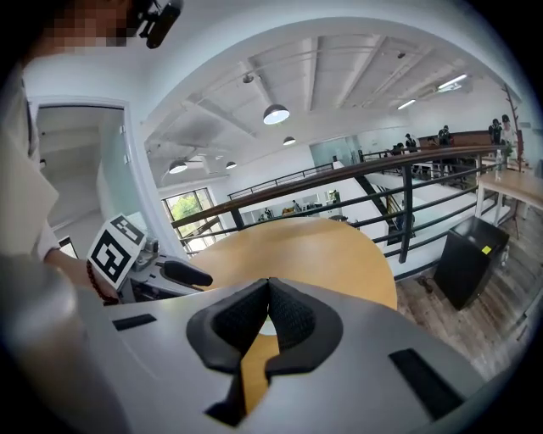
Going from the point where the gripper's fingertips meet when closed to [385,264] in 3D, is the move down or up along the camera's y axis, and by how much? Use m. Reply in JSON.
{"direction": "down", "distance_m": 0.094}

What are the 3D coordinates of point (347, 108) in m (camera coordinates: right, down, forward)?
(3.689, -5.105, 4.646)

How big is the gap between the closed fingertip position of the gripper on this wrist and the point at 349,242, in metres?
0.449

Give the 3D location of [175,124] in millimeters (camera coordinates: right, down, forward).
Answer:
(-2694, -2489, 2653)

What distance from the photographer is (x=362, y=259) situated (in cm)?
33.6

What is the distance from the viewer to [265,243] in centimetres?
66.0

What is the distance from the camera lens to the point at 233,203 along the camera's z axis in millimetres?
1002

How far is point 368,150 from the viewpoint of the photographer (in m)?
5.499

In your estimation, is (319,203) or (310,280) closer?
(310,280)

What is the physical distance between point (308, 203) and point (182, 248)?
19.516ft

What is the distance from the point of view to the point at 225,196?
691.4 centimetres

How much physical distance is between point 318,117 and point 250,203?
6561 millimetres

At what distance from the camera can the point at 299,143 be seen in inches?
228.77

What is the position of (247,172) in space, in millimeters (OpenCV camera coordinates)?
(-1277, -2140, 6545)

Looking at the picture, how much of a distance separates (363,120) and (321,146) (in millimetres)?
2628

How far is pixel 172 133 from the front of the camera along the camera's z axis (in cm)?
294.1

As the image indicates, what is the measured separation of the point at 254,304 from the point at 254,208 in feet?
21.402

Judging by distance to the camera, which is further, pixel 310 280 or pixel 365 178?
pixel 365 178

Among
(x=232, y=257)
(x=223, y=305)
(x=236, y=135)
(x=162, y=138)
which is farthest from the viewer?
(x=236, y=135)

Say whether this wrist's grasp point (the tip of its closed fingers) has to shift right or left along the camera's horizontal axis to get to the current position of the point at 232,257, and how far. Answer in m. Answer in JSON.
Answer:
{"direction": "left", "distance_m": 0.191}

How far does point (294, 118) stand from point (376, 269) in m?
6.841

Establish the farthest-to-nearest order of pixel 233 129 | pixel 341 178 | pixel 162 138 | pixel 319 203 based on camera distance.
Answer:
pixel 319 203, pixel 233 129, pixel 162 138, pixel 341 178

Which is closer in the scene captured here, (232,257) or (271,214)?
(232,257)

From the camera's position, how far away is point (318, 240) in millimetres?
528

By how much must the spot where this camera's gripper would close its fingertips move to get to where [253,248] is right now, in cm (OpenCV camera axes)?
(-8.8, 13.4, 54.1)

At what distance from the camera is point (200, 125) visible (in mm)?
3347

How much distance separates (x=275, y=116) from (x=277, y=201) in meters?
4.438
